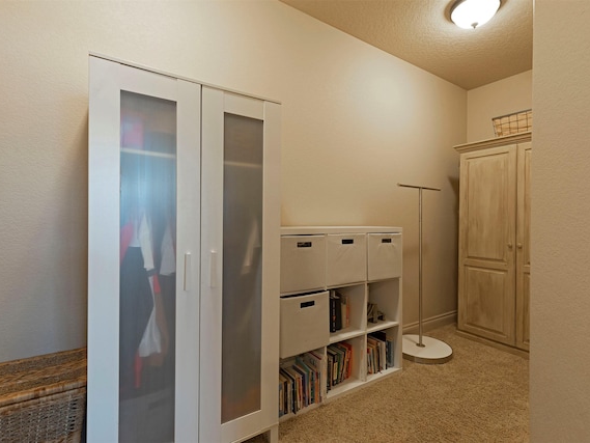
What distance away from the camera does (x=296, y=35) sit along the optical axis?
7.67 feet

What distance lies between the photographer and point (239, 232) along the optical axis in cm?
153

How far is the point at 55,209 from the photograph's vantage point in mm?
1585

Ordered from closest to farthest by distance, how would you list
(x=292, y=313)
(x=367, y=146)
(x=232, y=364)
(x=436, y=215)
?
1. (x=232, y=364)
2. (x=292, y=313)
3. (x=367, y=146)
4. (x=436, y=215)

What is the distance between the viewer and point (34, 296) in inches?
60.6

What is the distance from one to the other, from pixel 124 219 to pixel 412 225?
2.67 metres

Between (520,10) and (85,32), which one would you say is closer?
(85,32)

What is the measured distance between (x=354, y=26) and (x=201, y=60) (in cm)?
134

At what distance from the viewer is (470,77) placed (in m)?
3.30

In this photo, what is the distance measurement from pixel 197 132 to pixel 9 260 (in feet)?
3.59

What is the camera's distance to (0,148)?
1.47 metres

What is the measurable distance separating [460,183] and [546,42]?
264cm

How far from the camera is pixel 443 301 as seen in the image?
134 inches

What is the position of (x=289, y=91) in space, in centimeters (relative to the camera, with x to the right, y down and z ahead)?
(-4, -98, 232)

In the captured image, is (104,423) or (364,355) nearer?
(104,423)

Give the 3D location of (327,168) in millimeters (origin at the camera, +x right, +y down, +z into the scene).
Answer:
(268, -437, 2529)

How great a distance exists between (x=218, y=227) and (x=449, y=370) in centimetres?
218

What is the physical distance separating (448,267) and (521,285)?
0.83 meters

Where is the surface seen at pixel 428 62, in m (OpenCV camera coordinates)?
(1.34, -1.59, 3.03)

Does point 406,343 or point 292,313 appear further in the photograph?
point 406,343

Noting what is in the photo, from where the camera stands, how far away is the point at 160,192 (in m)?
1.34

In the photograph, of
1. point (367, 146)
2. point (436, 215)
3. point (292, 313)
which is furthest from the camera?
point (436, 215)

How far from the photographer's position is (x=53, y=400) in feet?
3.99
